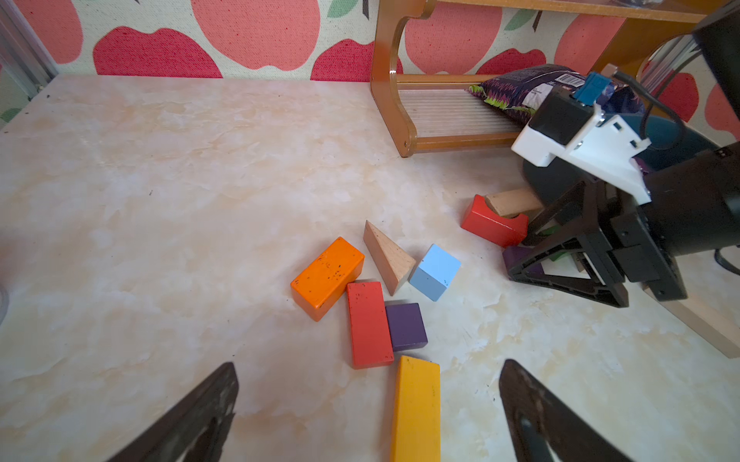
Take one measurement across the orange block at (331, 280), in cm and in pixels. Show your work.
Real size ≈ 3.3 cm
Edge pixels: (312, 263), (343, 291)
Apparent size = √((343 - 312)² + (291 - 263)²) = 42 px
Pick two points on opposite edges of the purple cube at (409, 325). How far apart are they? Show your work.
Real size ≈ 2.8 cm
Edge pixels: (389, 329), (423, 323)
Apparent size = √((423 - 389)² + (329 - 323)²) = 35 px
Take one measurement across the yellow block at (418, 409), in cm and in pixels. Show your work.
Real size ≈ 3.0 cm
Edge pixels: (395, 408), (440, 410)
Apparent size = √((440 - 395)² + (410 - 408)²) = 45 px
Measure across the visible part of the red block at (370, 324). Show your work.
Real size ≈ 2.9 cm
Edge pixels: (350, 326), (387, 323)
Apparent size = √((387 - 350)² + (326 - 323)²) = 37 px
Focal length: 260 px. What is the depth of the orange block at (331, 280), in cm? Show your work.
Distance = focal length · real size / apparent size = 260 · 3.3 / 42 = 20.4 cm
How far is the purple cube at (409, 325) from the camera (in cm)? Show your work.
Distance = focal length · real size / apparent size = 260 · 2.8 / 35 = 20.8 cm
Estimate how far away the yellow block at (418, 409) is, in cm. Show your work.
Distance = focal length · real size / apparent size = 260 · 3.0 / 45 = 17.3 cm
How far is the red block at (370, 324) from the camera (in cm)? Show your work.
Distance = focal length · real size / apparent size = 260 · 2.9 / 37 = 20.4 cm
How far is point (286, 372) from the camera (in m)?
0.190
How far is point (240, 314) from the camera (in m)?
0.210
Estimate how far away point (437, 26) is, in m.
0.472
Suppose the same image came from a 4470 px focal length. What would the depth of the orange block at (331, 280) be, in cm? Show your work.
Distance = focal length · real size / apparent size = 4470 · 3.3 / 42 = 351.2 cm
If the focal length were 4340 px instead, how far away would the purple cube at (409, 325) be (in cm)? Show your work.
Distance = focal length · real size / apparent size = 4340 · 2.8 / 35 = 347.2 cm
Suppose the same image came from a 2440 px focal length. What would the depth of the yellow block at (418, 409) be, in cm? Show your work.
Distance = focal length · real size / apparent size = 2440 · 3.0 / 45 = 162.7 cm
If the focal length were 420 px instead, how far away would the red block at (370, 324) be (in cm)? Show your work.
Distance = focal length · real size / apparent size = 420 · 2.9 / 37 = 32.9 cm
